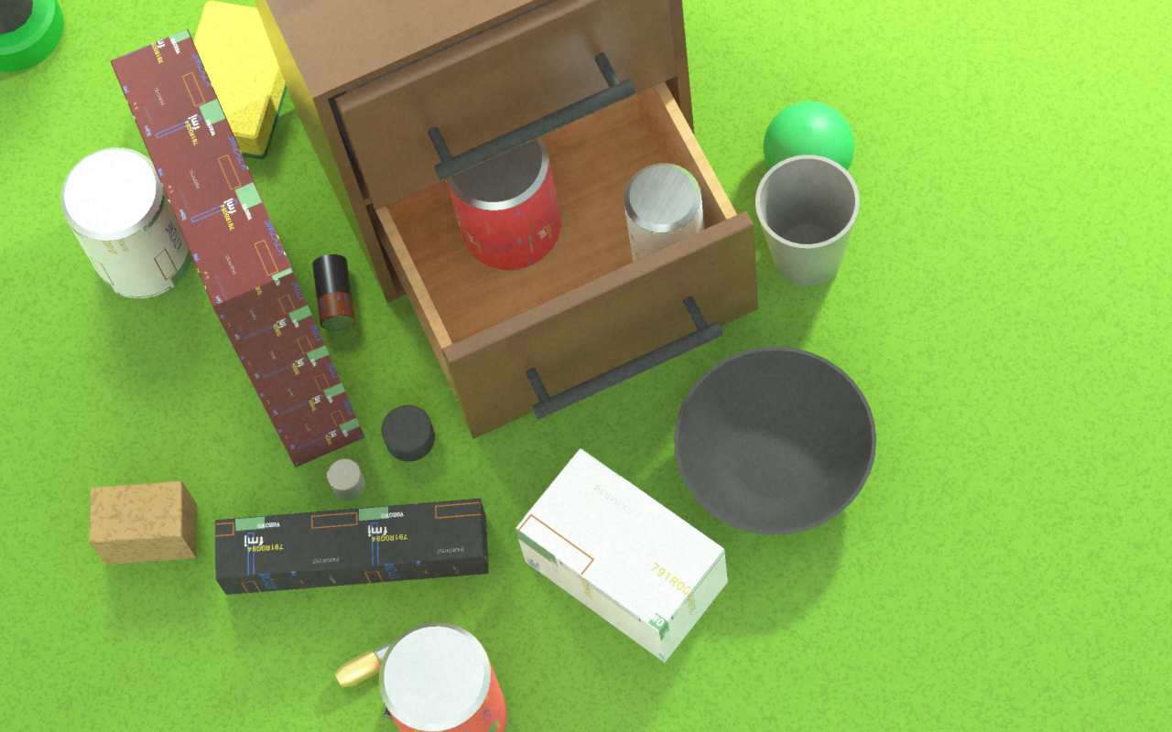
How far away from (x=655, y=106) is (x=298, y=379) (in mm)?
333

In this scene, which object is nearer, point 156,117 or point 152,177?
point 156,117

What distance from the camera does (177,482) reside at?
6.248 ft

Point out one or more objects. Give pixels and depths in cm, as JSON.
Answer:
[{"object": "can", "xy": [508, 208], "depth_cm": 189.0}]

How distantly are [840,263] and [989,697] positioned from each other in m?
0.335

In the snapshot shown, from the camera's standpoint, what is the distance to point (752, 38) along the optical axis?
2.060 m

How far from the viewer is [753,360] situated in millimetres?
1918

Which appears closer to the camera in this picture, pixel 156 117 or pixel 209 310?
pixel 156 117

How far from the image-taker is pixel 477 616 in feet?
6.238

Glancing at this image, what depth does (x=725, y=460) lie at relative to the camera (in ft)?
6.319

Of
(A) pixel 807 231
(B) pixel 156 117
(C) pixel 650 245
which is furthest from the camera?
(A) pixel 807 231

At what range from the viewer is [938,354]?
1949 millimetres

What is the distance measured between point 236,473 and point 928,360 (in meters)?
0.506

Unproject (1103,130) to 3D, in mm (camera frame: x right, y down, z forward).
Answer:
(384, -175, 2007)

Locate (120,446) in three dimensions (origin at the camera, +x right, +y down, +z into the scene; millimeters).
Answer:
(-339, 59, 1973)

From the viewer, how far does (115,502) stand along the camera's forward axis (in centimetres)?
190.2

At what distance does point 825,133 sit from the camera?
1.953 m

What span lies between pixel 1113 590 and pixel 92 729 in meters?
0.717
